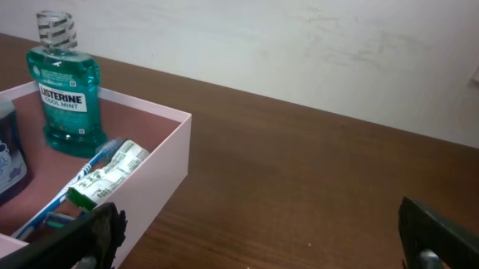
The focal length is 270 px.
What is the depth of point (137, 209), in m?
0.242
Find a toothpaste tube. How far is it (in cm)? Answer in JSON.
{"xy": [88, 191], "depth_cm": 25.8}
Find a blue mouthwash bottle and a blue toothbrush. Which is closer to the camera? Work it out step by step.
Blue mouthwash bottle: pixel (64, 69), depth ≈ 28.9 cm
Blue toothbrush: pixel (108, 149), depth ≈ 33.3 cm
Comparison: 28.9 < 33.3
Answer: blue mouthwash bottle
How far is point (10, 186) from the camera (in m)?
0.271
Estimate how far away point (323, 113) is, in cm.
61.0
